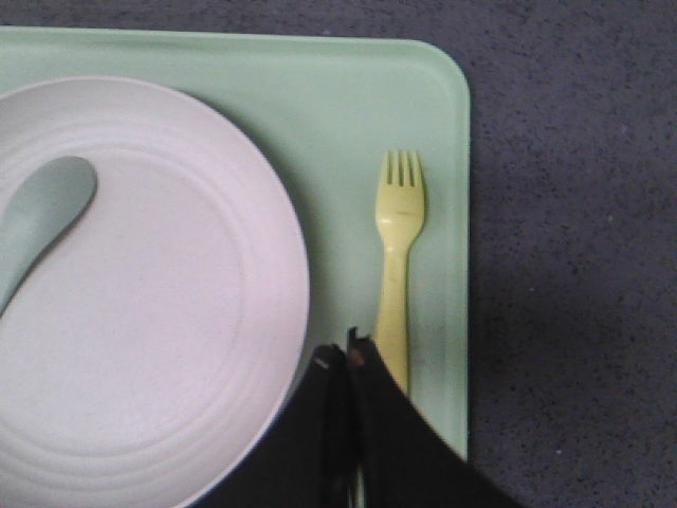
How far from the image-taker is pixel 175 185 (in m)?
0.29

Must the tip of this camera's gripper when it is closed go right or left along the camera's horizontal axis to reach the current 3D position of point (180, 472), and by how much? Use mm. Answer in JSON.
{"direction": "left", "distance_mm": 76}

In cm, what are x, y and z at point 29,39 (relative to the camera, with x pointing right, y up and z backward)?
(-17.9, 11.8, -30.7)

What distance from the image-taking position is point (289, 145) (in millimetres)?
294

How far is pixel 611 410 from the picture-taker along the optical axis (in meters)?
0.27

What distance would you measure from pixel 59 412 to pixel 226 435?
0.09 meters

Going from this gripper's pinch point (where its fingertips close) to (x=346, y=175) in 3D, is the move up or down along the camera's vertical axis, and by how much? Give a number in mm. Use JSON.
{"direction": "up", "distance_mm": 69}

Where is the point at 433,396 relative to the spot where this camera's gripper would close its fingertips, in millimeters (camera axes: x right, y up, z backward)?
(47, -47, -151)

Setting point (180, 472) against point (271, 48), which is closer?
point (180, 472)

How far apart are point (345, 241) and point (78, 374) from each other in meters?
0.15

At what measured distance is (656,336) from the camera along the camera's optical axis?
0.890 ft

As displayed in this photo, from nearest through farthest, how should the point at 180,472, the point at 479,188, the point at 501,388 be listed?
1. the point at 180,472
2. the point at 501,388
3. the point at 479,188

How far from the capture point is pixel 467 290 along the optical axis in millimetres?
270

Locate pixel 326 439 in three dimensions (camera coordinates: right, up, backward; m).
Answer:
(-0.001, -0.029, -0.077)

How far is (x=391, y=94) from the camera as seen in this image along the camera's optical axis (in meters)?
0.30

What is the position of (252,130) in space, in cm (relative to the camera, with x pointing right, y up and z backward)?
(-4.7, 6.3, -29.6)

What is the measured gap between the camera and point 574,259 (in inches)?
11.03

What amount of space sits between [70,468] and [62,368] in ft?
0.16

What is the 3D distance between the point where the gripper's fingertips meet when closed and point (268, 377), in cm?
15.7

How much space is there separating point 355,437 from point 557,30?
0.29 meters

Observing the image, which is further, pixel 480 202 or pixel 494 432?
pixel 480 202

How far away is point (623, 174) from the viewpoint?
288 mm

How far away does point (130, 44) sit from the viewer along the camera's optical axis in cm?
30.3

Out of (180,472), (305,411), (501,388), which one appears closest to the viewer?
(305,411)

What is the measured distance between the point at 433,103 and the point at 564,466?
20.2 cm

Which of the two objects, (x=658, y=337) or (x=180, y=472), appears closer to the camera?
(x=180, y=472)

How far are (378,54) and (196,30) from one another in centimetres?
10.8
